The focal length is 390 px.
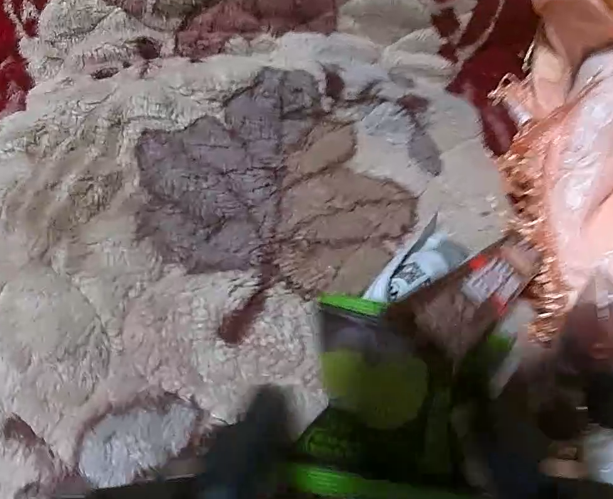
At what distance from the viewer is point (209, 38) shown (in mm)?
215

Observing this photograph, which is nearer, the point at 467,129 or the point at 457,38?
the point at 467,129

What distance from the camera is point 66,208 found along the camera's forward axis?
0.142 meters

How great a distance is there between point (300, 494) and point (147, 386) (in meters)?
0.062

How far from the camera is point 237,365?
0.410 ft

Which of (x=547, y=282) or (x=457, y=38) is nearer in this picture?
(x=547, y=282)

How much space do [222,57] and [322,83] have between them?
74 millimetres

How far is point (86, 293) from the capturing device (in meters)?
0.128

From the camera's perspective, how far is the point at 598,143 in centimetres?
17.3

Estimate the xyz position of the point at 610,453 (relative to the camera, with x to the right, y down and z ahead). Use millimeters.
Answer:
(110, 74, 94)

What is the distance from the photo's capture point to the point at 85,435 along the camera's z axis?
106mm

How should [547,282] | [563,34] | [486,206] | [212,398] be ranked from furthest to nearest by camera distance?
1. [563,34]
2. [486,206]
3. [547,282]
4. [212,398]

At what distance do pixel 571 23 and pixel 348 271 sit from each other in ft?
0.807

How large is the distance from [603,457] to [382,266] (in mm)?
119

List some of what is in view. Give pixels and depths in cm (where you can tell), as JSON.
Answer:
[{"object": "green snack packet", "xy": [378, 394]}, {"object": "plush floral blanket", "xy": [157, 173], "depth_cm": 15.6}]

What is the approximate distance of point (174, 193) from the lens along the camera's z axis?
6.01 inches

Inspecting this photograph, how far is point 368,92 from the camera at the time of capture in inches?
7.63

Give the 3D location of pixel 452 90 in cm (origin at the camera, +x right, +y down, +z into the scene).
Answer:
(10.3, -12.2, 25.5)
